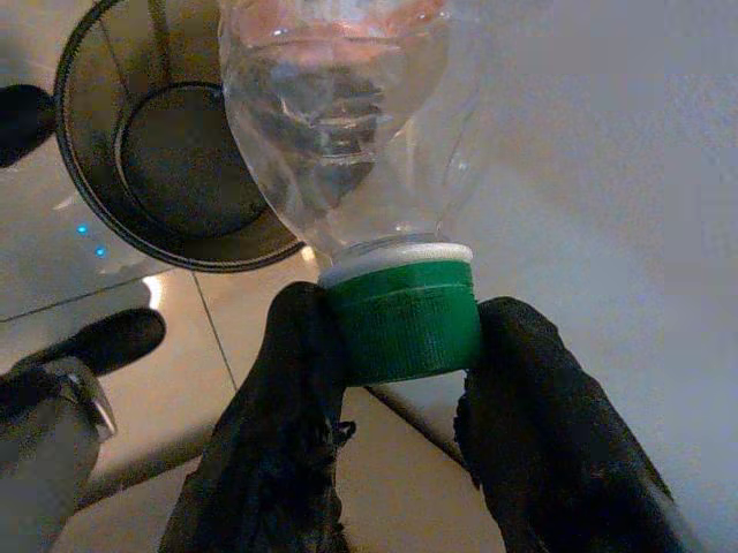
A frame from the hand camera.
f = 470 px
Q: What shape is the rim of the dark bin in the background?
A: The rim of the bin is round.
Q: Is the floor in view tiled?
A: Yes, the floor is covered with tiles.
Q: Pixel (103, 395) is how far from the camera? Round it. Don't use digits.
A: fifteen inches
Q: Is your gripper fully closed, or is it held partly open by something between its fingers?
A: Partly open, around an object
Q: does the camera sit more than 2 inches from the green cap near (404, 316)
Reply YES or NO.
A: YES
